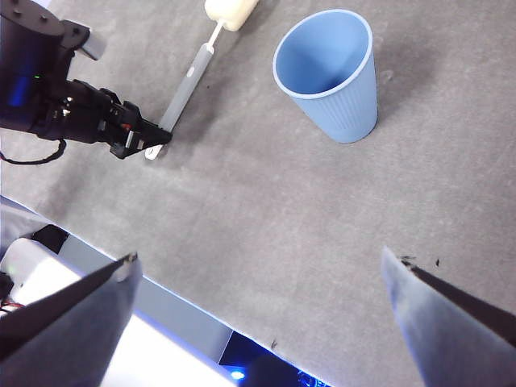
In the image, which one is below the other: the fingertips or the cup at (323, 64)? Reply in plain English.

In the image, the fingertips are below the cup at (323, 64).

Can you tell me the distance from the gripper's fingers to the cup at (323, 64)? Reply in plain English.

That's about 27.2 centimetres.

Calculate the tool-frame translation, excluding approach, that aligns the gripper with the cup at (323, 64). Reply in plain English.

Go 5.8 centimetres to the right and 6.0 centimetres up.

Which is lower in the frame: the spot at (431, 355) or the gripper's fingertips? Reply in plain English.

In the frame, the spot at (431, 355) appears lower than the gripper's fingertips.

